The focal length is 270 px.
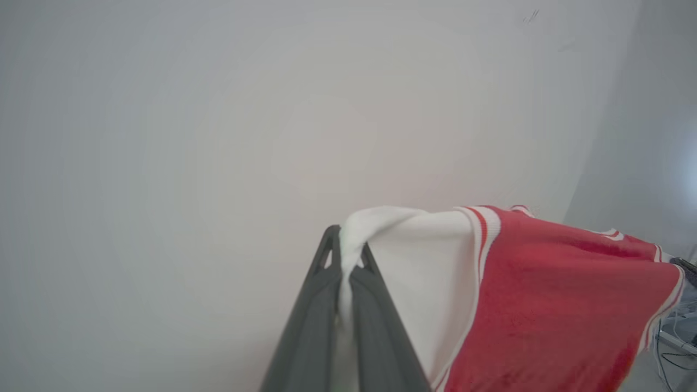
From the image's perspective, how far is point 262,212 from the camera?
0.332 metres

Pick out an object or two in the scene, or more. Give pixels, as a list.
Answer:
- garment (544, 294)
- bunched white sleeve (425, 256)

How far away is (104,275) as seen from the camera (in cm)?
28.5

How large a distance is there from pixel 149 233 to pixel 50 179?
10.2cm

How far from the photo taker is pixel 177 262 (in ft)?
1.011

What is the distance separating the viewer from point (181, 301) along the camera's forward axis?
320 mm

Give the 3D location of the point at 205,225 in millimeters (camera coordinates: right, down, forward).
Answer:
(-169, 20, 310)

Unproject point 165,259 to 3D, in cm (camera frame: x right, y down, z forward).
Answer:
(-21.2, 6.0, 30.3)

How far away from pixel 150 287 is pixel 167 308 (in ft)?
0.111

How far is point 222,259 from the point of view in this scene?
1.069 ft

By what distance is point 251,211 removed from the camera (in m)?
0.327

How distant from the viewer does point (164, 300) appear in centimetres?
31.3

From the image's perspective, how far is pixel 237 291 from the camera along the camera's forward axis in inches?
13.46
